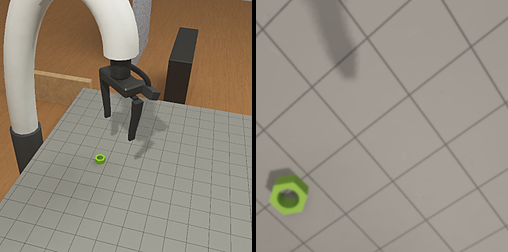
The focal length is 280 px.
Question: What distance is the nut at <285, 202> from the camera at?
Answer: Roughly 20.4 centimetres from the viewpoint.

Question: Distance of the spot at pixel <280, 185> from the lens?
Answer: About 19.2 centimetres from the camera.

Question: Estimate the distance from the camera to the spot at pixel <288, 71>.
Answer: Somewhere near 18.4 centimetres.

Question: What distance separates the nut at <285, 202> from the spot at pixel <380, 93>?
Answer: The distance is about 10.9 centimetres.

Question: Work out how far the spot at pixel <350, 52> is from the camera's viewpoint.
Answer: Roughly 18.8 centimetres from the viewpoint.

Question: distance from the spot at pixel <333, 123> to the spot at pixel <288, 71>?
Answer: Roughly 4.6 centimetres.

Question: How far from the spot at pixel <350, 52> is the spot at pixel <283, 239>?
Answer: Looks like 16.0 centimetres.

